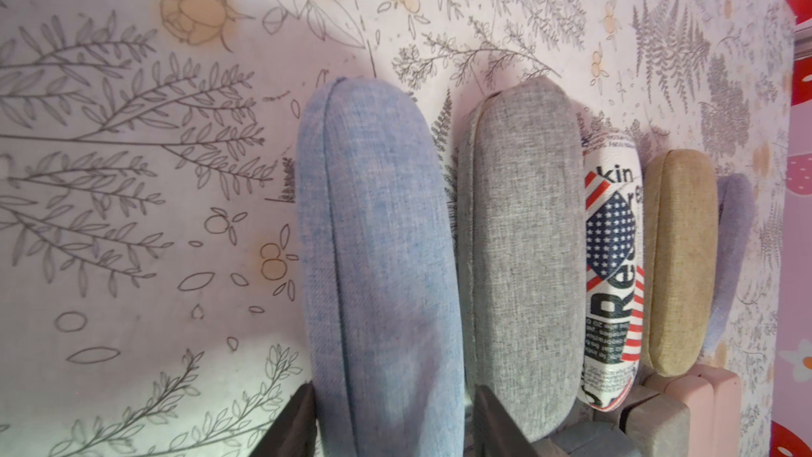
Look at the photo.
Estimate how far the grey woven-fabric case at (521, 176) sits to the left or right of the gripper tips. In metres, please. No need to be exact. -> Right by 0.05 m
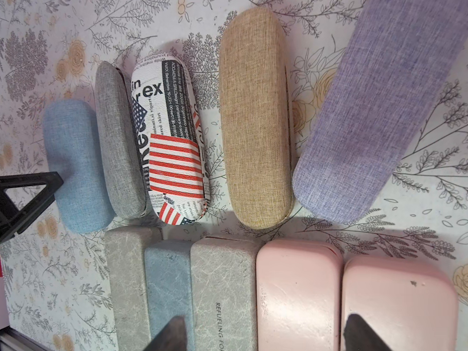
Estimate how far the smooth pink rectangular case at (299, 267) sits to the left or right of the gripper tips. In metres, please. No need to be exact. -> Right by 0.03 m
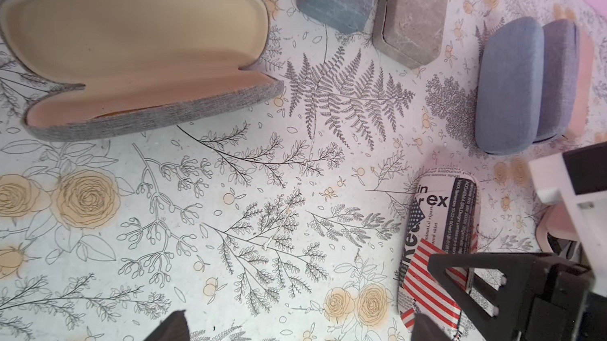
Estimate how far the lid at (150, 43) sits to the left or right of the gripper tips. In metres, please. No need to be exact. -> Left by 0.11 m
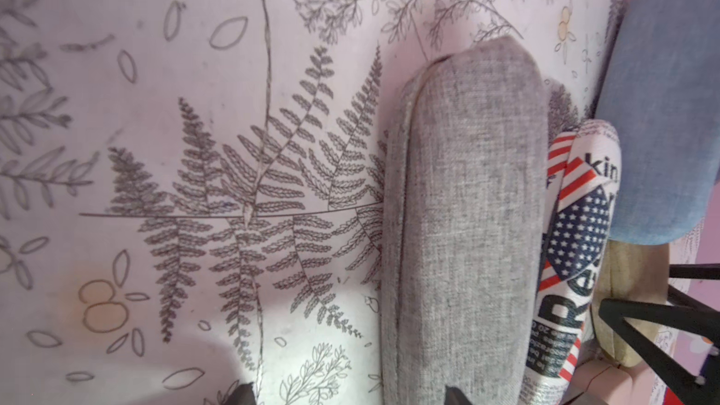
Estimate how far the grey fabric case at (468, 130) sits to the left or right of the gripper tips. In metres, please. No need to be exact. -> Right by 0.04 m
